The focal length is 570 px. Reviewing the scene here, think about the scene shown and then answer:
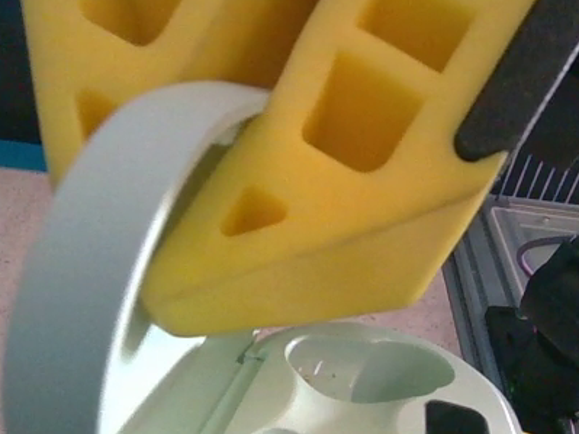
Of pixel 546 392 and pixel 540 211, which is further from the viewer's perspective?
pixel 540 211

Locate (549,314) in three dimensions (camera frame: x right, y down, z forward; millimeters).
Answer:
(180, 67, 371)

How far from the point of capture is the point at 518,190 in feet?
2.273

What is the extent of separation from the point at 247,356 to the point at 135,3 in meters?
0.047

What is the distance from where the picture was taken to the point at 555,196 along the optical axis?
2.276ft

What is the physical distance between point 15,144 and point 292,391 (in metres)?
0.723

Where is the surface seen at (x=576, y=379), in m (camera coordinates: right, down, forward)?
(0.216, 0.122, 0.396)

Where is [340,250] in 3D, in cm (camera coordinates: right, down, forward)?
(0.5, 0.3, 5.3)

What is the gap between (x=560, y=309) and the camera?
1.194 feet

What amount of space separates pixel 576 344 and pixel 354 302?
35.6 cm

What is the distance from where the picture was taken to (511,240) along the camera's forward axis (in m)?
0.627

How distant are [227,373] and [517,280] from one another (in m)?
0.554

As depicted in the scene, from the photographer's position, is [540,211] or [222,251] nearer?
[222,251]

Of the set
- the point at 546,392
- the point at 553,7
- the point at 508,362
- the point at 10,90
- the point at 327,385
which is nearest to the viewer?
the point at 553,7

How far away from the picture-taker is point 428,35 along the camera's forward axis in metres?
0.059

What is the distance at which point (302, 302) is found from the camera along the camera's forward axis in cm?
6.0

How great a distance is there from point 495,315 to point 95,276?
52.2 centimetres

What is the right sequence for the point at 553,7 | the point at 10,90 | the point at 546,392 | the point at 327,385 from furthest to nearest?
the point at 10,90 > the point at 546,392 > the point at 327,385 > the point at 553,7

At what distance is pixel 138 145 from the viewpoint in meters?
0.046

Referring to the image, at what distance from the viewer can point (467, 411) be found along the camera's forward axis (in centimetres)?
6.8

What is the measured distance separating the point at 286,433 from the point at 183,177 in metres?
0.033

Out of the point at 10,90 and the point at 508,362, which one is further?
the point at 10,90

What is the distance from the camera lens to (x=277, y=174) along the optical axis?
5.4cm
